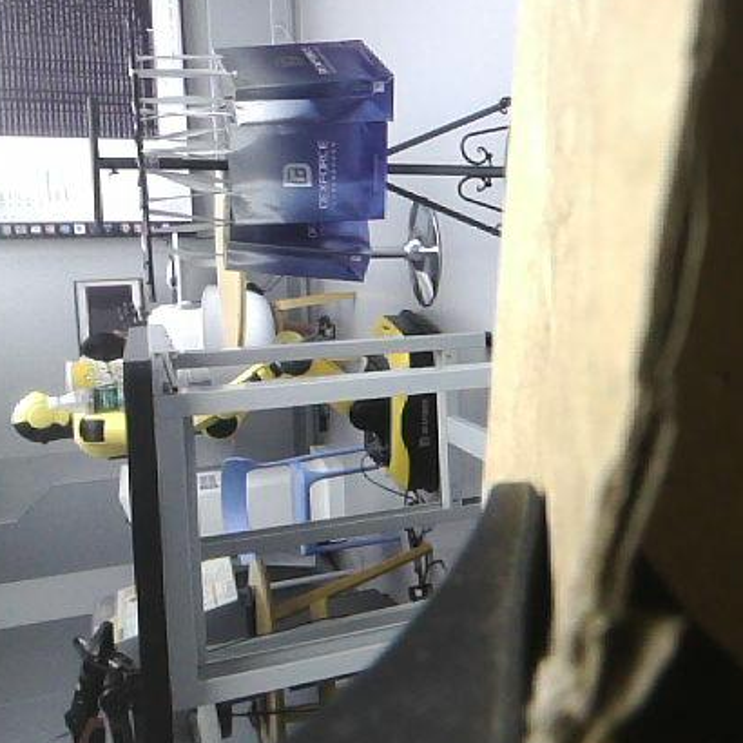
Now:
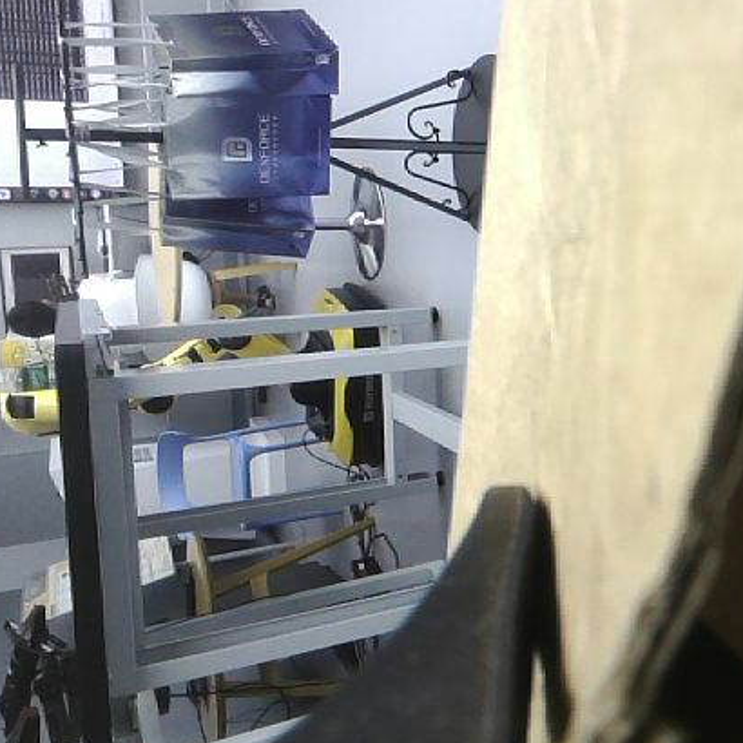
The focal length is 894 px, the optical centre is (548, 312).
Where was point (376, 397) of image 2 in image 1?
[431, 421]
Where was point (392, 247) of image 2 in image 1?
[447, 274]
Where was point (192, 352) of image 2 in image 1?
[255, 376]
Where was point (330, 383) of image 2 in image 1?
[387, 404]
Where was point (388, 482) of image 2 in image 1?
[443, 506]
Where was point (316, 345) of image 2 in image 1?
[373, 368]
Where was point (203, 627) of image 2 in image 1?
[263, 645]
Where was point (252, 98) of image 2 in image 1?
[312, 126]
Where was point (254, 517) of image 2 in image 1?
[313, 539]
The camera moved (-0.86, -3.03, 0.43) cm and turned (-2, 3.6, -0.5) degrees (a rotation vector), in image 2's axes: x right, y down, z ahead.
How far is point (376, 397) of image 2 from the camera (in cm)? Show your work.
In image 1: (431, 421)
Lens distortion: small
Corrected for the turn = (431, 421) rotated by (2, -3.6, 0.5) degrees = (373, 389)
Parallax in y = 389 − 397 = -8 px, too small to triangulate
Depth by eye ≈ 337.4 cm
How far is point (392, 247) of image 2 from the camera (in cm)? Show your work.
In image 1: (447, 274)
Lens distortion: small
Corrected for the turn = (447, 274) rotated by (2, -3.6, 0.5) degrees = (390, 241)
Parallax in y = 241 − 247 = -6 px, too small to triangulate
Depth by eye ≈ 337.5 cm
